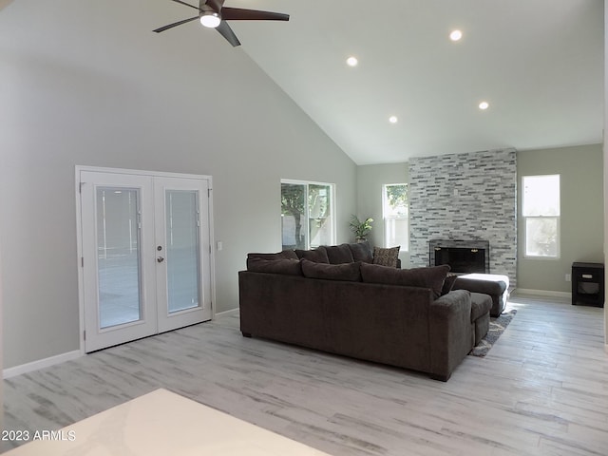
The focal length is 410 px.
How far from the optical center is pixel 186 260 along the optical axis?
5.65m

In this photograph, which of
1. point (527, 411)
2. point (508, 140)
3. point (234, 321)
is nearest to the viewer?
point (527, 411)

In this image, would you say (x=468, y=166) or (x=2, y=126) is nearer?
(x=2, y=126)

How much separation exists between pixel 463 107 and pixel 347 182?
3176 mm

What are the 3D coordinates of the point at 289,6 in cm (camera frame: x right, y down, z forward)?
(-18, -278, 514)

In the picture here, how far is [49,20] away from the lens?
4.19m

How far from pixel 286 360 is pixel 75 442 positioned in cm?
335

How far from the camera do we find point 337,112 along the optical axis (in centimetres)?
740

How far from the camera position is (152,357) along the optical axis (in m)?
4.41

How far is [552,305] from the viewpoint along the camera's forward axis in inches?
253

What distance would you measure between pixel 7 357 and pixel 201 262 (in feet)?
8.09

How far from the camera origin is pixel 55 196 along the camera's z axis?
4277 mm

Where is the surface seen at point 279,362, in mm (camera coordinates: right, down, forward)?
(-249, 1381, 4215)

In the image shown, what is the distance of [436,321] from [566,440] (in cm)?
124

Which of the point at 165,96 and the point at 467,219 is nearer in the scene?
the point at 165,96

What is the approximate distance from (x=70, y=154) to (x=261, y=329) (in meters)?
2.87

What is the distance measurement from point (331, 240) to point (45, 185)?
5581 millimetres

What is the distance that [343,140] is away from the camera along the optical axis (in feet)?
27.6

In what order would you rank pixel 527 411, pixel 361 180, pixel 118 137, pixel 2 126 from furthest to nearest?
pixel 361 180 > pixel 118 137 > pixel 2 126 > pixel 527 411

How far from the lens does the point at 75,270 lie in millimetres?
4445

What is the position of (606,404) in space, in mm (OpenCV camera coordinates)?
(2333, 1359, 3162)

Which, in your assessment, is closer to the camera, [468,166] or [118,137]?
[118,137]

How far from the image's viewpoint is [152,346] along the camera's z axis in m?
4.80
